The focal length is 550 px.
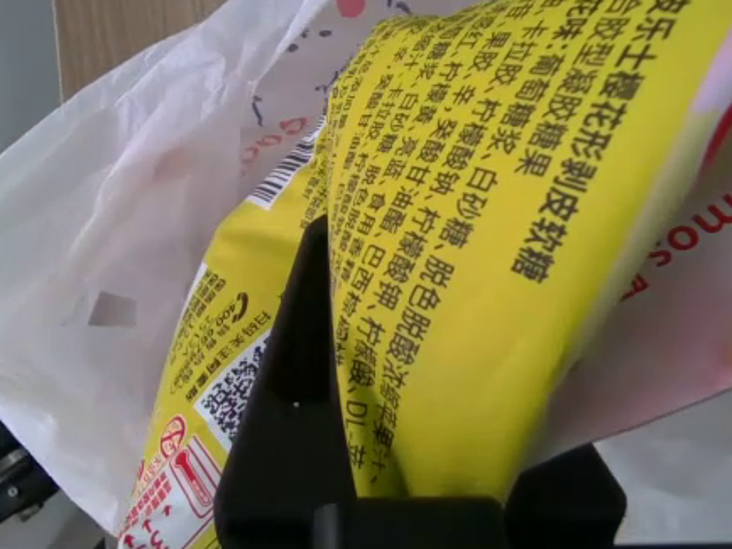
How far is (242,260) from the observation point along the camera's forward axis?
0.126 meters

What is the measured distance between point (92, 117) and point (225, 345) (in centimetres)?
10.2

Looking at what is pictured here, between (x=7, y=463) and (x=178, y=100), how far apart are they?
70.5 cm

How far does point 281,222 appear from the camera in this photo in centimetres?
13.0

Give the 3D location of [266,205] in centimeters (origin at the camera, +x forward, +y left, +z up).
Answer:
(13.6, 2.5, 1.8)

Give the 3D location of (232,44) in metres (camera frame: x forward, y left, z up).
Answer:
(0.167, 0.042, 0.072)

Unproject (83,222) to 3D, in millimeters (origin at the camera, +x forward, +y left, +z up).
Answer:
(175, 93, 17)

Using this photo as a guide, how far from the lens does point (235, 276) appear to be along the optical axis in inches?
4.88

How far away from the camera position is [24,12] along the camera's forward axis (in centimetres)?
104.5

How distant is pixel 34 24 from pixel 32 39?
0.114 feet

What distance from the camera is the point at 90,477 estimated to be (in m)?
0.171

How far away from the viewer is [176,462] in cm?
10.5

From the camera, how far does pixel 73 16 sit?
0.904 ft

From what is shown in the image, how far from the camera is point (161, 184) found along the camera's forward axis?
0.182 metres

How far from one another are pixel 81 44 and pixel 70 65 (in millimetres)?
13

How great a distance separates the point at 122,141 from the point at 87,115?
0.013 meters

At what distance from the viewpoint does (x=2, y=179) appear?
16.4cm

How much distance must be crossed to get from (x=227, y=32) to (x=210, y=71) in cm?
1.3
